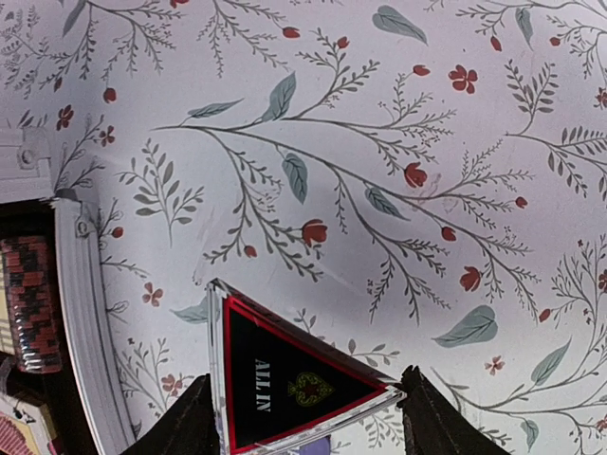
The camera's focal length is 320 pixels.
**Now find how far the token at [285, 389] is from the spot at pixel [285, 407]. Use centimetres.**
It comes to 0.6 cm.

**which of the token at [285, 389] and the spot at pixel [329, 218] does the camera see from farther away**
I think the spot at pixel [329, 218].

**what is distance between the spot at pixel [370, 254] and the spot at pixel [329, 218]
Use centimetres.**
2.4 cm or so.

